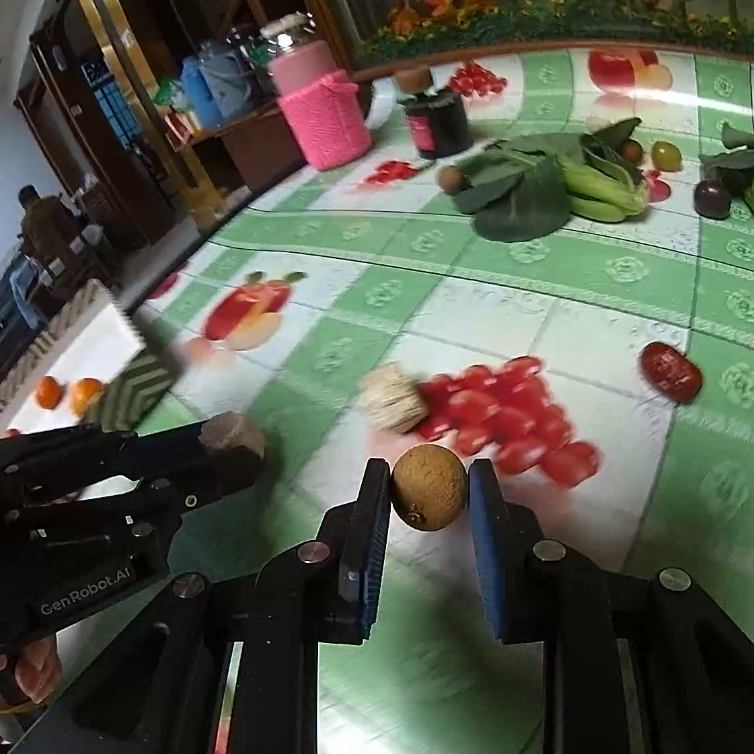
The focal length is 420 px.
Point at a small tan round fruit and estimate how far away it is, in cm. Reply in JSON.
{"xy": [428, 485], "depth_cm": 11.1}
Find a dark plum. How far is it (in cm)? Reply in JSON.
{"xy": [712, 200], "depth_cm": 19.9}
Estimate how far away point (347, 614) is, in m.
0.066
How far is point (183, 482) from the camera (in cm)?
13.6
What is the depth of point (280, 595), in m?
0.064
